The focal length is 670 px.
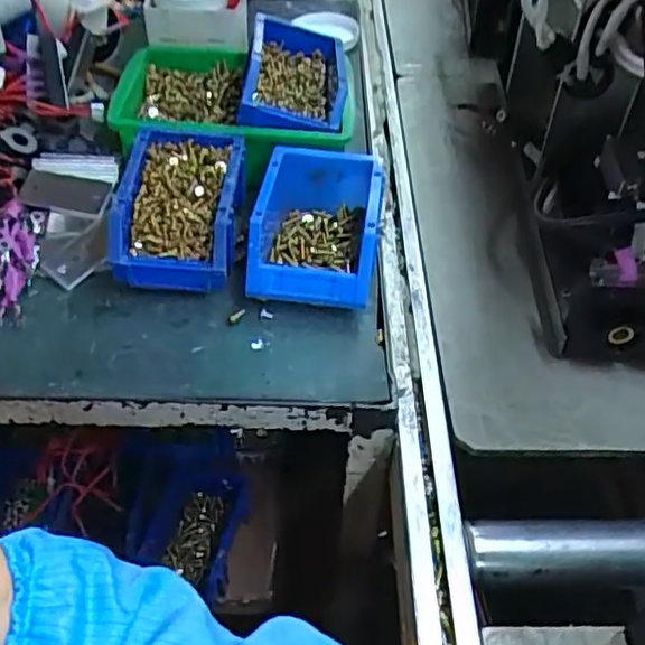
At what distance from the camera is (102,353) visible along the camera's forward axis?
1.871 feet

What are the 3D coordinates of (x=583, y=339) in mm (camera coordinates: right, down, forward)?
(227, 15, 585)

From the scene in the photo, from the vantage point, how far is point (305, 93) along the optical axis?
76.9 centimetres

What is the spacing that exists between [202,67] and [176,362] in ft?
1.217

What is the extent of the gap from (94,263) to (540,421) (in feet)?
1.369

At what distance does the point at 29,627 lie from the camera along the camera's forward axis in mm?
281

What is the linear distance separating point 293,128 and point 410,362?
27.2cm

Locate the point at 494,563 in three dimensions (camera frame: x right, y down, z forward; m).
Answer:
(0.127, 0.179, 0.500)

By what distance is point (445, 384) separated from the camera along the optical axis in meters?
0.580

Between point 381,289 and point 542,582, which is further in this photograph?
point 381,289

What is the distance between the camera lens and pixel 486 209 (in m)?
0.758

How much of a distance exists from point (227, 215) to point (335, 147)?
0.491 ft

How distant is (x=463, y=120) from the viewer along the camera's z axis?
2.933 ft

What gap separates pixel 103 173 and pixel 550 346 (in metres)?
0.470

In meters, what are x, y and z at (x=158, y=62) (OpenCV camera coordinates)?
(-0.187, -0.296, 0.768)

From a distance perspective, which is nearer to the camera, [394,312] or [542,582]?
[542,582]

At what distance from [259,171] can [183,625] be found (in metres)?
0.486

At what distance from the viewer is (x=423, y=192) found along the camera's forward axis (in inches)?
30.71

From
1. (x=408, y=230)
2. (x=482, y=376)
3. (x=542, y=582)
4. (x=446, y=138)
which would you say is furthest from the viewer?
(x=446, y=138)

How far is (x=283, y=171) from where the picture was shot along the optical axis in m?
0.649

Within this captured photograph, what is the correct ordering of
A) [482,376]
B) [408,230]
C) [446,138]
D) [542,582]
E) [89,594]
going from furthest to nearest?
1. [446,138]
2. [408,230]
3. [482,376]
4. [542,582]
5. [89,594]

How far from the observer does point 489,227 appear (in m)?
0.740

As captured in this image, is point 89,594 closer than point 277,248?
Yes
